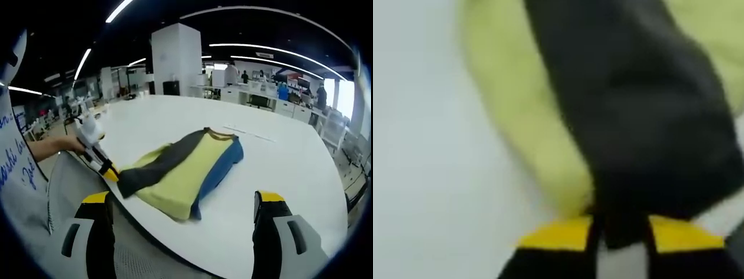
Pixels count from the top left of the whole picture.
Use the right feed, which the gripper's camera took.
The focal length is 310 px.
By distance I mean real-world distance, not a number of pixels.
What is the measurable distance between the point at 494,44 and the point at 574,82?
4.8 centimetres

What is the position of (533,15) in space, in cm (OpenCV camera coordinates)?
(-1.6, -6.9, 16.2)

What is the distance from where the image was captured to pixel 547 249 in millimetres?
96

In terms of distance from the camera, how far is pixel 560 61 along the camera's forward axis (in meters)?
0.15

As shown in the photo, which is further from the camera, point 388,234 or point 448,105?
point 448,105

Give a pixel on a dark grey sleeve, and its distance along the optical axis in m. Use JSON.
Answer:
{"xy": [608, 55], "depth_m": 0.142}

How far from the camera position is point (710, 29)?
17.0 centimetres

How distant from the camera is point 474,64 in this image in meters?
0.15

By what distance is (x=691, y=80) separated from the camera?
133 mm

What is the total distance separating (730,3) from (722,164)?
128 mm

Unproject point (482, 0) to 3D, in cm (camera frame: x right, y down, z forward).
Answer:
(-4.6, -7.7, 16.0)

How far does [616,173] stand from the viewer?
0.399 feet

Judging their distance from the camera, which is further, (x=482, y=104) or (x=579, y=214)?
(x=482, y=104)

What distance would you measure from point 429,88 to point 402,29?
45 millimetres

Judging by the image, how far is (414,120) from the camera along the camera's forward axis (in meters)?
0.14

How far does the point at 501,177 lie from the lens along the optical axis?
0.440 ft

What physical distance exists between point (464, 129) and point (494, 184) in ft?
0.10
